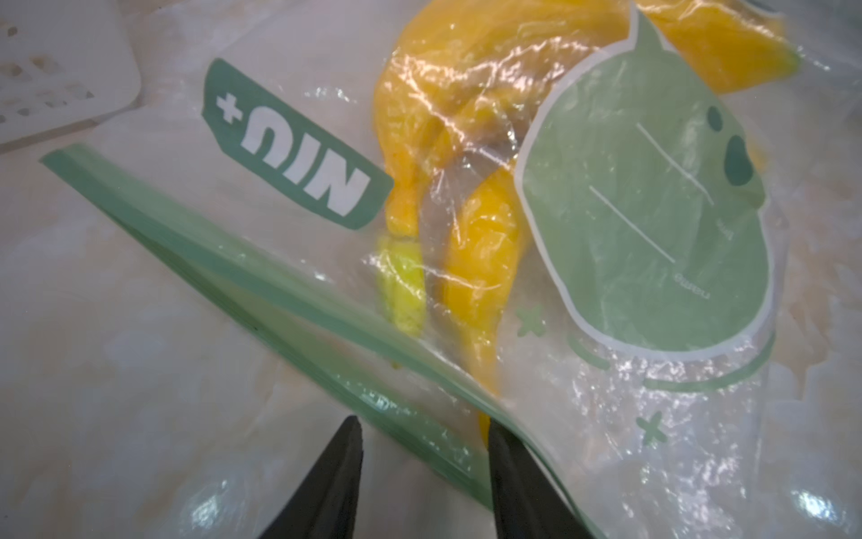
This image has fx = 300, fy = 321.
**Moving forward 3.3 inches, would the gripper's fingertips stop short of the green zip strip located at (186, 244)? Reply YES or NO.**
NO.

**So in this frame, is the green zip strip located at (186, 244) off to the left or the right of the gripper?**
Left.

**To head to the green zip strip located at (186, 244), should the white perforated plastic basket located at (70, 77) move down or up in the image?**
Down.

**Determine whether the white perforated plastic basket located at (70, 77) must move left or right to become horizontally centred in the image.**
Right.

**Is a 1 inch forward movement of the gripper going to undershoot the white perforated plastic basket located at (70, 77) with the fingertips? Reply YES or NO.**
YES.

